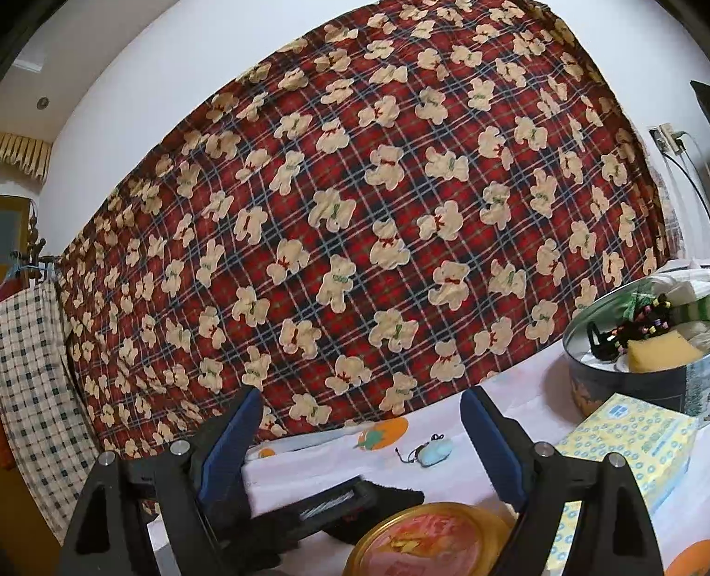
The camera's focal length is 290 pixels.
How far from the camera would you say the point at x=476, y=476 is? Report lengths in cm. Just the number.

22.1

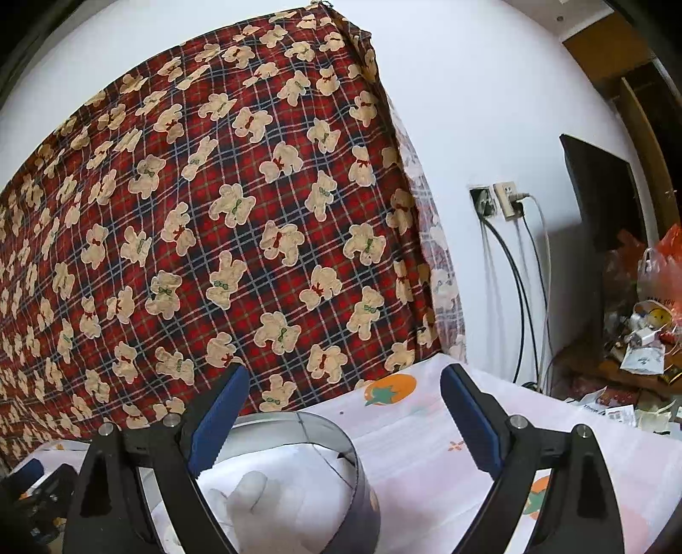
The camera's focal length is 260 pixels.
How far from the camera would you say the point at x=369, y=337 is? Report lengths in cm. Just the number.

44.6

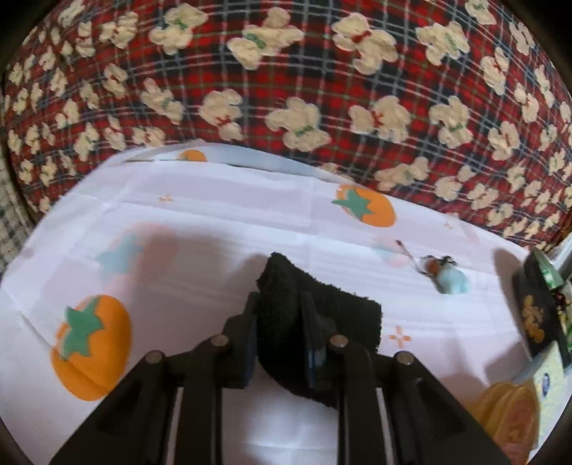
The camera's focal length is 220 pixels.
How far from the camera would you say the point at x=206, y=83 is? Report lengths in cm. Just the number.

19.7

